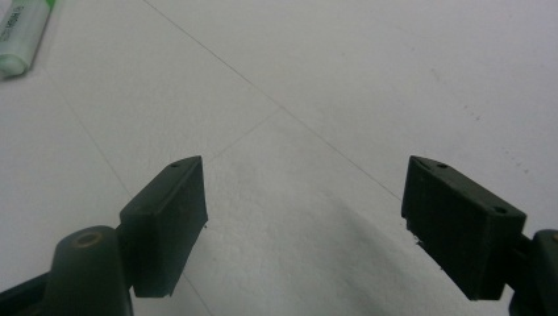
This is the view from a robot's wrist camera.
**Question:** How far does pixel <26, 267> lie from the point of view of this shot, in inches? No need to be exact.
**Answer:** It's 5 inches away.

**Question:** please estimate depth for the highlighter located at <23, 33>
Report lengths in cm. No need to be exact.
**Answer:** Somewhere near 20 centimetres.

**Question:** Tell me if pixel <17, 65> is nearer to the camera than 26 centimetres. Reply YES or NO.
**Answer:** YES

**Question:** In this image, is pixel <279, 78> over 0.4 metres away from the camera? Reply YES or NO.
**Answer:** NO

